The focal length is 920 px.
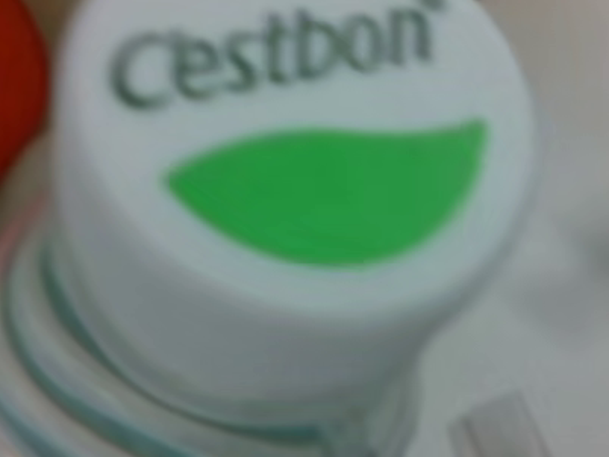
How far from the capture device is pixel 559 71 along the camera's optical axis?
29.8 cm

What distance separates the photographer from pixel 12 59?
0.654ft

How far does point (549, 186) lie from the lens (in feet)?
0.917

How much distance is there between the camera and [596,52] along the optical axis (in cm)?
30.5

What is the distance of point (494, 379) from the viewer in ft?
0.822

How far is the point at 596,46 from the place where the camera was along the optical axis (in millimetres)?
306

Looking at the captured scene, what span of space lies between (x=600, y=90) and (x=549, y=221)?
5.3 centimetres

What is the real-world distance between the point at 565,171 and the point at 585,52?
0.151 feet

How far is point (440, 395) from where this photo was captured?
0.245 m

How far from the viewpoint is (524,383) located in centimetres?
25.2

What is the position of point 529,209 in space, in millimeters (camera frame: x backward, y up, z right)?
(-271, 5, 65)

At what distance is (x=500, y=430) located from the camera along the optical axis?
0.245m

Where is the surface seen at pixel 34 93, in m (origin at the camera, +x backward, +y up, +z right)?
(-0.205, 0.030, -0.061)

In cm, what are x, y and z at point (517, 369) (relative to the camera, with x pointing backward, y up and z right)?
(-25.3, -3.8, 5.7)
